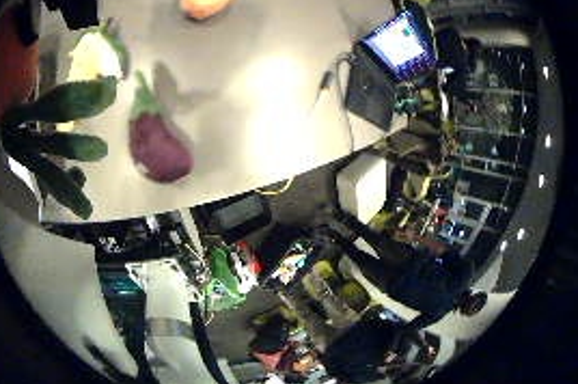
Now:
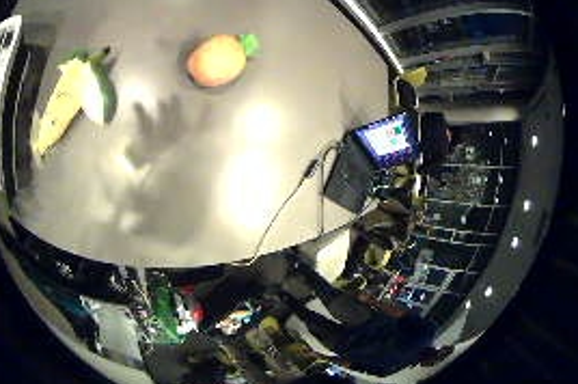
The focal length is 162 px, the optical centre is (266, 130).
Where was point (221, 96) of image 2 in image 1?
[218, 25]
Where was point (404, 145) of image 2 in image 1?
[418, 50]
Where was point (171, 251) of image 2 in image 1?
[207, 183]
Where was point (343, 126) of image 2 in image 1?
[350, 37]
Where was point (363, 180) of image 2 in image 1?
[384, 92]
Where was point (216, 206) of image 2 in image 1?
[240, 127]
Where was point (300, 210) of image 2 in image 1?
[325, 124]
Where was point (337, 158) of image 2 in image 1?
[351, 71]
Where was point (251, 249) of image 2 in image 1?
[284, 168]
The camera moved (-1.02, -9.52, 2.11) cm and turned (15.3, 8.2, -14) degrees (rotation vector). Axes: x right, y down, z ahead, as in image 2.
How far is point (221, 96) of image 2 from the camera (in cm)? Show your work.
Match in image 1: (218, 25)
Lens distortion: too large to triangulate
Depth ~ 32.7 cm
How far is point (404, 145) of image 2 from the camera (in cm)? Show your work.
Match in image 1: (418, 50)
Lens distortion: too large to triangulate
Depth ~ 52.3 cm
